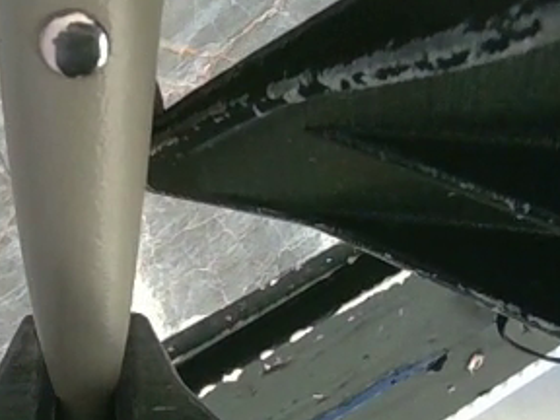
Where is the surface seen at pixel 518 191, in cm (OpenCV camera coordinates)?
(2.8, -0.2, 11.1)

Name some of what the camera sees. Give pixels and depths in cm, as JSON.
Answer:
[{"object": "card holder", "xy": [80, 146], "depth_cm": 8.3}]

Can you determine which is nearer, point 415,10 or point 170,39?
point 415,10

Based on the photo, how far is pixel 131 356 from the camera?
11.5 cm

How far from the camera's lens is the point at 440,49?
0.090 m

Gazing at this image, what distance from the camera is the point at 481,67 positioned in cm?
10.1

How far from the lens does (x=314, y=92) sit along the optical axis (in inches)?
4.20

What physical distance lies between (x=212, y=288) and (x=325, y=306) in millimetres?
63

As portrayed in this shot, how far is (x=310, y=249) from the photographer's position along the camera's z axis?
334 mm

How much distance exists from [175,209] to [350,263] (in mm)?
99

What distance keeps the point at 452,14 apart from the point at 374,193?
0.134 ft

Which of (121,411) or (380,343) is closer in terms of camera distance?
(121,411)

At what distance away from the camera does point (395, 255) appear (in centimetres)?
12.7

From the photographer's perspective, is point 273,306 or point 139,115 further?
point 273,306

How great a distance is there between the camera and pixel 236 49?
0.268 meters

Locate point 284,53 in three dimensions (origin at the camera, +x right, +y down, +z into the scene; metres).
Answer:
(0.000, -0.019, 0.106)

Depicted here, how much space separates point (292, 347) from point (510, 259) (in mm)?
239

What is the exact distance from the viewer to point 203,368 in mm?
335
